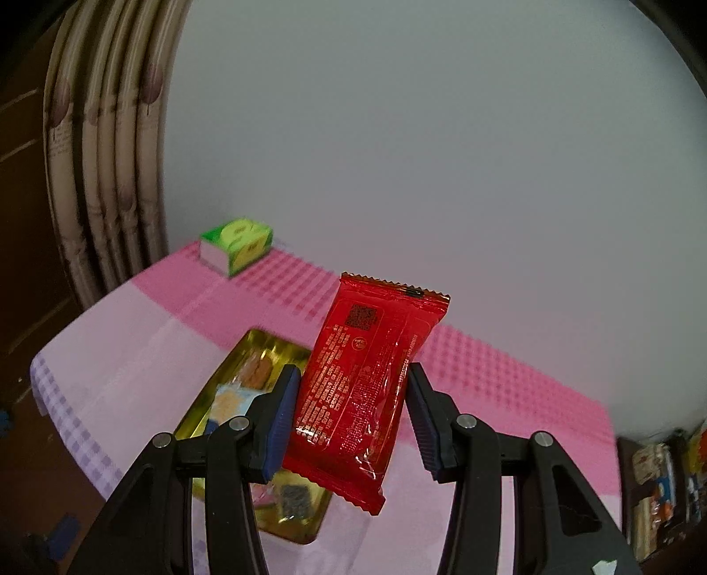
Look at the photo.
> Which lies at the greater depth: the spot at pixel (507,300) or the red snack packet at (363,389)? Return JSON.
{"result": "spot at pixel (507,300)"}
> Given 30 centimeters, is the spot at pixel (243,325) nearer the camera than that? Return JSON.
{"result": false}
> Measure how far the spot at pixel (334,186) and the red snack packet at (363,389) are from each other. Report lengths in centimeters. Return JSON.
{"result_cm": 47.7}
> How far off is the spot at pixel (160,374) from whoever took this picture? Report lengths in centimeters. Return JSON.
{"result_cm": 30.4}
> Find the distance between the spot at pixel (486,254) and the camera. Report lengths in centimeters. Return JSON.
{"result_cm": 46.4}
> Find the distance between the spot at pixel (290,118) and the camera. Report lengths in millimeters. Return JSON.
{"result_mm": 453}
